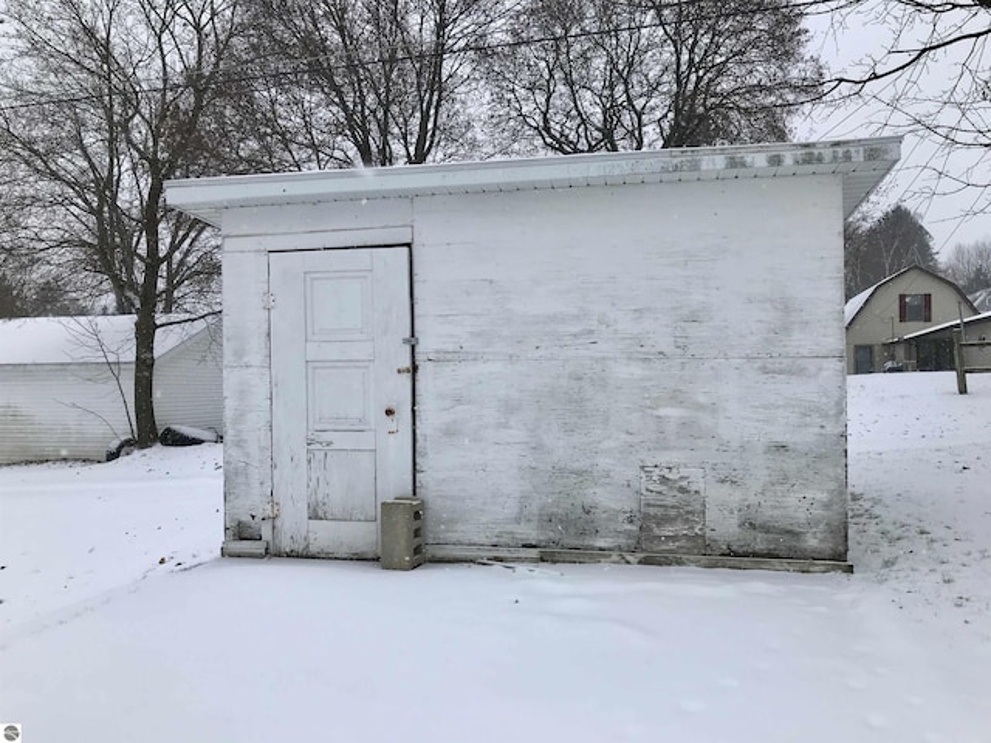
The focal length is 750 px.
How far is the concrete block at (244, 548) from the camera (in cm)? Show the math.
Edge pixels: (221, 549), (267, 549)
Physical size ≈ 36.4 cm
Size in the image = 267 - 221 = 46 px
Depth = focal length * physical size / size in the image = 750 * 36.4 / 46 = 593.5 cm
